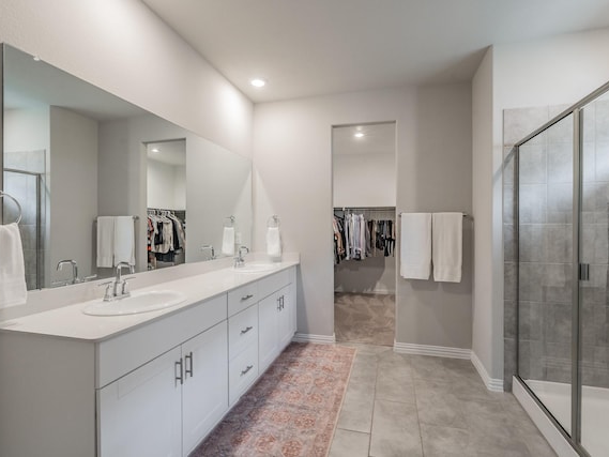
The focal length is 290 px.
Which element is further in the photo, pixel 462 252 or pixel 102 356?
pixel 462 252

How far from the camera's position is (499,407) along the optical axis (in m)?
1.96

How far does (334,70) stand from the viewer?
258cm

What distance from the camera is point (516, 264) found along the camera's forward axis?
211 cm

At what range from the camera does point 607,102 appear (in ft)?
5.47

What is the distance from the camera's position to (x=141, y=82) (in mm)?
1853

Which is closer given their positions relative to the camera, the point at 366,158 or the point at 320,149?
the point at 320,149

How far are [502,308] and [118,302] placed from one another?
100 inches

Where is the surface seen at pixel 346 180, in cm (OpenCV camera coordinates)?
(80, -91, 542)

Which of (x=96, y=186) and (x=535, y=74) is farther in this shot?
(x=535, y=74)

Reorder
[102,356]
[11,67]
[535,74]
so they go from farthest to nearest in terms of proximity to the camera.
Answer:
1. [535,74]
2. [11,67]
3. [102,356]

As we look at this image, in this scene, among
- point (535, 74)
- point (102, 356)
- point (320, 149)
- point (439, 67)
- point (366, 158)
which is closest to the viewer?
point (102, 356)

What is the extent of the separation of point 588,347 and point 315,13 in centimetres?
264

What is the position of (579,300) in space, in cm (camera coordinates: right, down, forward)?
(156, 41, 158)

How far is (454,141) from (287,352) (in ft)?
8.58

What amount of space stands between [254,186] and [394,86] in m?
1.80

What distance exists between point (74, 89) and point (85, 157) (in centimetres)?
33

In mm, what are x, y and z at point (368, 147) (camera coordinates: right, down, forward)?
(1114, -1395, 4923)

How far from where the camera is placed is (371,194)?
5.29 m

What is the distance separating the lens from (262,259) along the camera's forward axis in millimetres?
3272

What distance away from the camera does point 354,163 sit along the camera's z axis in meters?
5.40

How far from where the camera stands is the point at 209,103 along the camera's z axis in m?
2.53

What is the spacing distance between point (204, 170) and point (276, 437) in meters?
2.01
